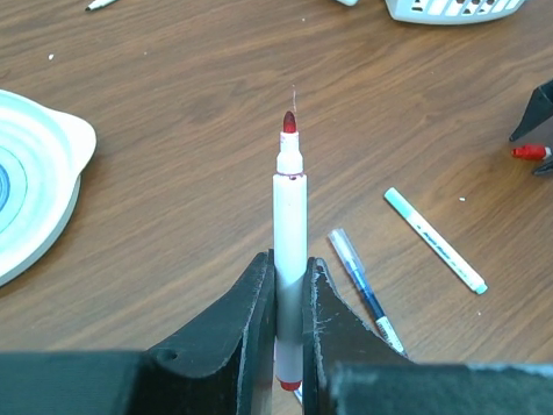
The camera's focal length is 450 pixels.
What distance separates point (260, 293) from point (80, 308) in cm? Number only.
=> 29.2
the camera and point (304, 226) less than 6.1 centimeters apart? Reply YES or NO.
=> NO
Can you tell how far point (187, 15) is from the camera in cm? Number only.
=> 49.6
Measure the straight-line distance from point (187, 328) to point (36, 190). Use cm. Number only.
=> 34.4
